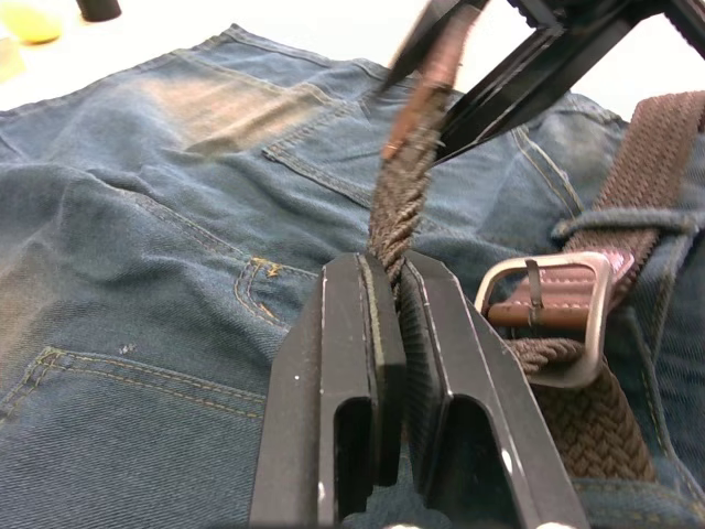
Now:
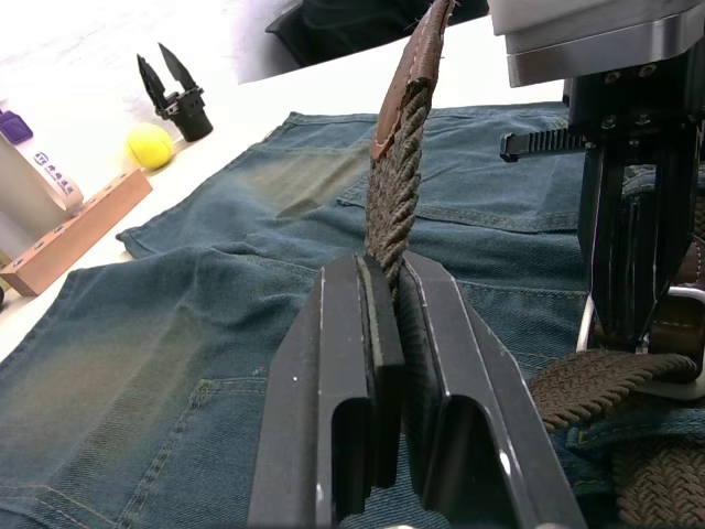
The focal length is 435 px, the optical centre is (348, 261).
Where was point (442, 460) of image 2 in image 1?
on the gripper
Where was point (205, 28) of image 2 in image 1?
out of view
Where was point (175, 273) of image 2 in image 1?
[35, 195]
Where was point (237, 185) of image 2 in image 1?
[146, 94]
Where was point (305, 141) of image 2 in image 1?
[242, 64]
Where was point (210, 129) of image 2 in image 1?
[118, 13]
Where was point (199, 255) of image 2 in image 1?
[71, 180]
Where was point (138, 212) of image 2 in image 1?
[3, 92]
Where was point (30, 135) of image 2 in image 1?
out of view
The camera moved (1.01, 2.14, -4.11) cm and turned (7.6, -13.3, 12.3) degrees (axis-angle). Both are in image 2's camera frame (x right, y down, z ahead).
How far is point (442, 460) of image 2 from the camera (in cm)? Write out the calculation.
Same point in image 1: it moves with the camera, so can't triangulate
Depth ~ 6.3 cm
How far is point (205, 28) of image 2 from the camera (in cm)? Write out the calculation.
Same point in image 1: out of view, so can't triangulate
Depth ~ 82.1 cm
